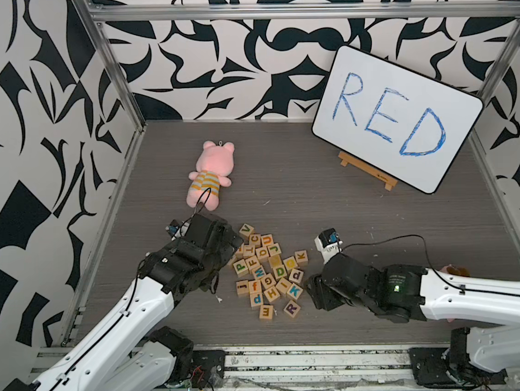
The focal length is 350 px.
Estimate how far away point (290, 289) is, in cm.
83.8
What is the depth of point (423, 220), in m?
0.994
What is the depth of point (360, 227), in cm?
97.4
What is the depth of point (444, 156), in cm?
92.1
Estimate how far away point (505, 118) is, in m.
1.089
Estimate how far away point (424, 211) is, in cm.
99.8
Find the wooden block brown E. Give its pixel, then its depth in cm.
(266, 311), 80.9 cm
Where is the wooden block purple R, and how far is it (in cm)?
(291, 308), 81.1 cm
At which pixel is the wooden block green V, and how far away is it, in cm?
(246, 230), 93.7 cm
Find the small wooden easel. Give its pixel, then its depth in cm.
(390, 181), 101.9 cm
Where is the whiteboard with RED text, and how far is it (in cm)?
(412, 127), 95.8 cm
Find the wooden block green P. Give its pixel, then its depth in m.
(240, 267), 0.874 m
